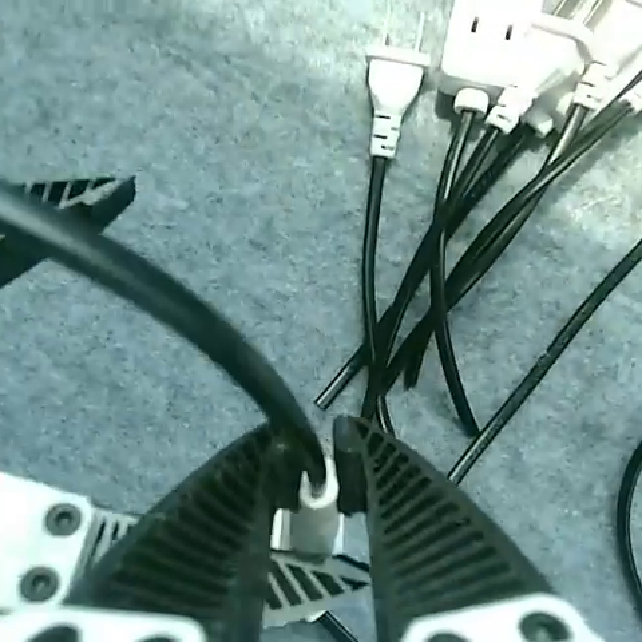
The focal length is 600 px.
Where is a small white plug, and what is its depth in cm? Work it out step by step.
Location: (396, 70)
Edge pixels: (369, 88), (420, 86)
Span in pixels = sqrt((420 - 369)^2 + (88 - 86)^2) = 51 px
Real span ≈ 1.9 cm
Distance from the camera = focal length * real span / span in pixels = 600 * 1.9 / 51 = 22.4 cm
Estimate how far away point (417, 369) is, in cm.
22.7
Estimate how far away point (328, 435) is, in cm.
23.5
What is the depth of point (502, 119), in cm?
20.0
